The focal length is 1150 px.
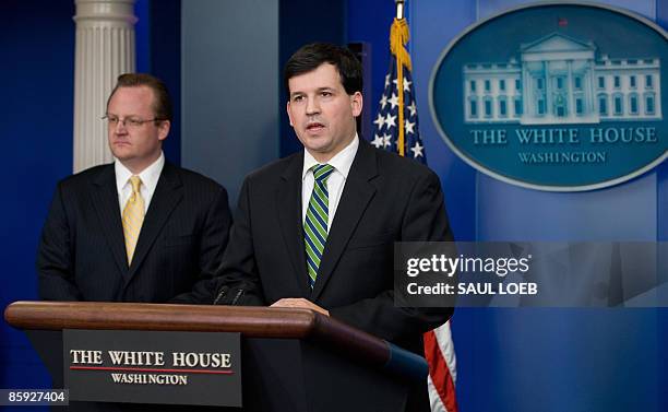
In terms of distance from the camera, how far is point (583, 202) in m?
4.57

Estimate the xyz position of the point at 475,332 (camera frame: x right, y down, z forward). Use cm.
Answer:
(58, 52, 473)

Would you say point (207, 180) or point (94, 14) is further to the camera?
point (94, 14)

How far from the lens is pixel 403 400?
7.25 feet

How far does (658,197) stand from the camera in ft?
14.9

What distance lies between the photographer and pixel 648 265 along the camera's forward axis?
4492mm

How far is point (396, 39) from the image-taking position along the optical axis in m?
4.49

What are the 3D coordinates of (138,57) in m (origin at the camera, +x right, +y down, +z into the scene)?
(-1.05, -0.79, 6.15)

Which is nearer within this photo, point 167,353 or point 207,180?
point 167,353

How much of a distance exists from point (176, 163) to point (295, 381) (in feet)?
12.1

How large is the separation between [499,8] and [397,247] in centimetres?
212

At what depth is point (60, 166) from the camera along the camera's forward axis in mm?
6324

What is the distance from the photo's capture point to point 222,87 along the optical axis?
15.0 feet

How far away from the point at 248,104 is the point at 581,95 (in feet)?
4.30

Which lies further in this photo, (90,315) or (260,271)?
(260,271)

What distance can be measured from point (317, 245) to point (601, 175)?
6.76 ft

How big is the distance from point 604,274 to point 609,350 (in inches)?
12.4

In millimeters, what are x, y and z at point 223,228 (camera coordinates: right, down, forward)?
(-392, 81, 4070)

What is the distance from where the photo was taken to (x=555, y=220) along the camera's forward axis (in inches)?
180

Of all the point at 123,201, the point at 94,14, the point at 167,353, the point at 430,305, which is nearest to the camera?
the point at 167,353

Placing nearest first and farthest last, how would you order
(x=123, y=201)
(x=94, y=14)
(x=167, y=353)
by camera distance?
(x=167, y=353)
(x=123, y=201)
(x=94, y=14)

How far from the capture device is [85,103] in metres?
5.34

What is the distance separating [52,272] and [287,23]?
4.76 feet
